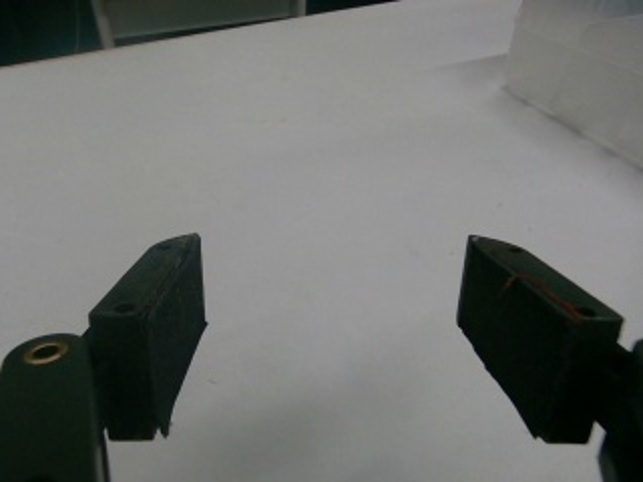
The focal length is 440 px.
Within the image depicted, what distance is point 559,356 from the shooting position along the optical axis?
0.240ft

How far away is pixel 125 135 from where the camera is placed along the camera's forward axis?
28.7cm

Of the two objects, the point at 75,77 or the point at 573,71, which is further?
the point at 75,77

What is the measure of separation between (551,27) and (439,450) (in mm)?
299

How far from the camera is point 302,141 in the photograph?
29.5 cm

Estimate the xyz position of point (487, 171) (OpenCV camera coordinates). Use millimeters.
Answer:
(104, -44, 283)

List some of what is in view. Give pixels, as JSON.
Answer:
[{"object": "clear container", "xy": [629, 91]}]

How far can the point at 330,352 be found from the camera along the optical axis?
0.597 ft

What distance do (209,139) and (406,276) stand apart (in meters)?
0.162

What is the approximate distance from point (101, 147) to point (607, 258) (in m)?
0.303

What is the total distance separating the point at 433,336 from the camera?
192mm

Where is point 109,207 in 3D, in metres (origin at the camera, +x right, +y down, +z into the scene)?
(-0.118, -0.018, 0.235)

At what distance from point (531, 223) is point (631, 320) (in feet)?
0.222

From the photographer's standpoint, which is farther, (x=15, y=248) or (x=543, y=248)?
(x=543, y=248)

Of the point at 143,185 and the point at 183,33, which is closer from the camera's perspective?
the point at 143,185

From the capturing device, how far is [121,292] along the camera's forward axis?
0.069m

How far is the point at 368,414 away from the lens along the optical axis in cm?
16.5

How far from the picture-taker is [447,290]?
21.2 cm
